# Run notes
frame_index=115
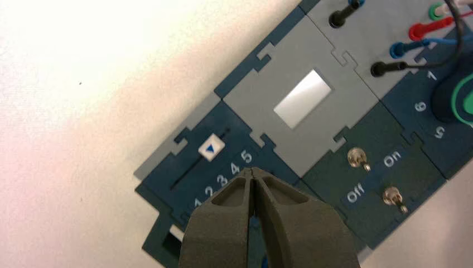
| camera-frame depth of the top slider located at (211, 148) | 0.20 metres. |
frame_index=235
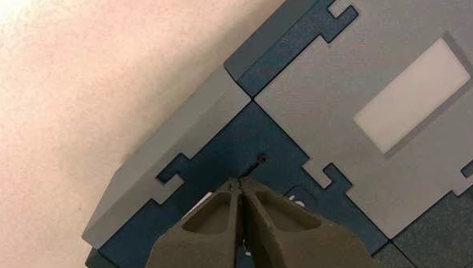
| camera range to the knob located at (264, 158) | 0.15 metres. |
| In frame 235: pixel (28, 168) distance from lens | 0.23 metres. |
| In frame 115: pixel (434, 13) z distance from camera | 0.20 metres. |
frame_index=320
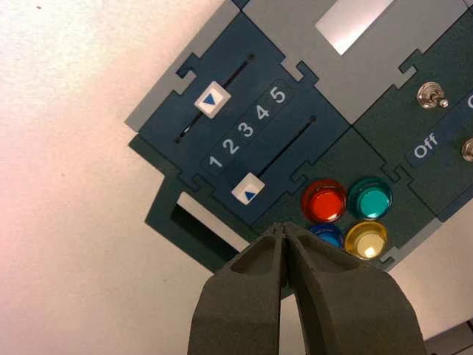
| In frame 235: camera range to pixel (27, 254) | 0.25 metres. |
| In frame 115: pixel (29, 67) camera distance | 0.27 metres. |
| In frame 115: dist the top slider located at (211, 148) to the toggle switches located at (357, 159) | 0.13 metres. |
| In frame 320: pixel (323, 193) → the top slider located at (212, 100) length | 0.10 metres. |
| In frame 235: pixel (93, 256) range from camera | 0.16 metres. |
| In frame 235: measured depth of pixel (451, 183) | 0.17 metres. |
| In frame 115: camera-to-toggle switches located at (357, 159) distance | 0.22 metres. |
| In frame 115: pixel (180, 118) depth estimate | 0.29 metres. |
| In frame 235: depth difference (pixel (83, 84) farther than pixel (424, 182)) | 0.05 metres. |
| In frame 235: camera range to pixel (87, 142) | 0.23 metres. |
